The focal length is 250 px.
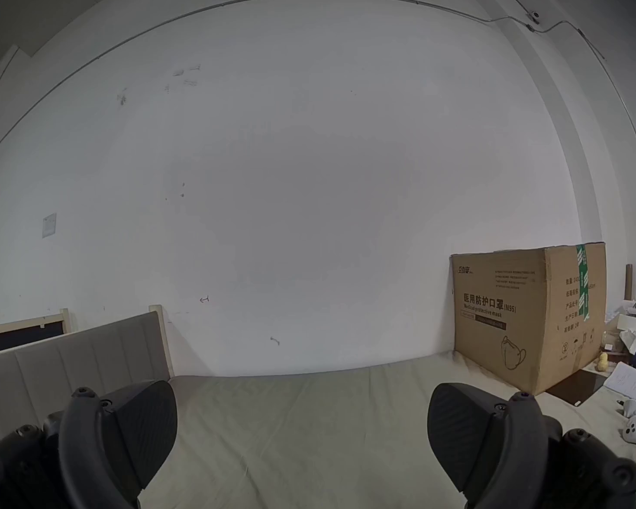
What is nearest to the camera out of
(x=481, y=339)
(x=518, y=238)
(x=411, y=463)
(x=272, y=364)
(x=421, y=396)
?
(x=411, y=463)

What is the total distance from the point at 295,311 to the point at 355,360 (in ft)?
1.25

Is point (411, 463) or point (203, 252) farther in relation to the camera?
point (203, 252)

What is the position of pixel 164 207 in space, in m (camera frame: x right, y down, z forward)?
(-0.807, -0.260, 1.128)

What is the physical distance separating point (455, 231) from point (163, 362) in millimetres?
1644

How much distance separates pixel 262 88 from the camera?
46.66 inches

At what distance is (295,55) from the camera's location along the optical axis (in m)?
1.21

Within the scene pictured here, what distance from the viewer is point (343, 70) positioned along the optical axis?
1.21 m

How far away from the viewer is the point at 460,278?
109.0 centimetres

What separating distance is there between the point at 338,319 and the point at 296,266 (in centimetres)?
32.1

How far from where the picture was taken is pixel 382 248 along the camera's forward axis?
1158 millimetres

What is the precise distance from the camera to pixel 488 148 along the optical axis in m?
1.21

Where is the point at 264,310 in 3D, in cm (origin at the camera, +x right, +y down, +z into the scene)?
(-25.2, 26.3, 112.0)

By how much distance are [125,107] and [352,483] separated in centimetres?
221.9

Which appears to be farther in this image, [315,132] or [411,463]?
[315,132]

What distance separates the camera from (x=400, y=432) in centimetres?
55.6

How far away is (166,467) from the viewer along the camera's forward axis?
0.39 m

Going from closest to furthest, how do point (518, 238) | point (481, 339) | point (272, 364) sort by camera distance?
1. point (481, 339)
2. point (272, 364)
3. point (518, 238)

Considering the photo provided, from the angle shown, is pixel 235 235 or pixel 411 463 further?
pixel 235 235

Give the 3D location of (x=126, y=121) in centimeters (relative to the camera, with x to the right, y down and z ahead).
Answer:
(-124.5, -91.2, 114.5)

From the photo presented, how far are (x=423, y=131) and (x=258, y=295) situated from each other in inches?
48.97

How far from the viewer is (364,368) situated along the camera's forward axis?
3.530 feet

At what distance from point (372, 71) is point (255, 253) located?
1283 millimetres
